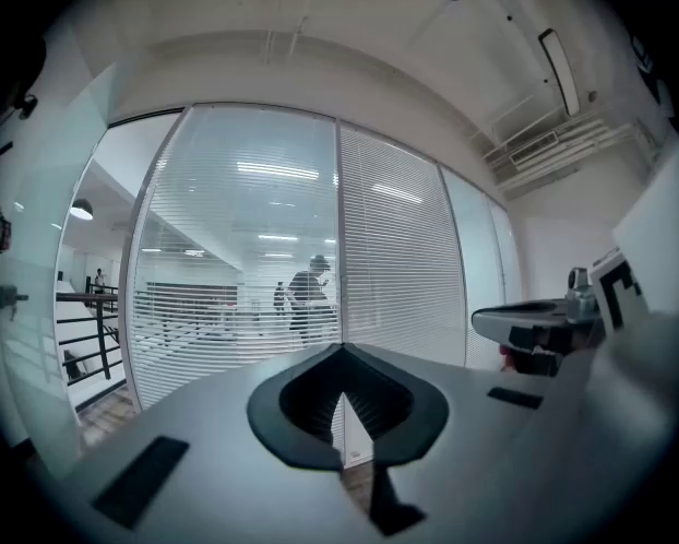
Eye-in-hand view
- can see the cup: false
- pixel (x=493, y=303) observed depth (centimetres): 122.8
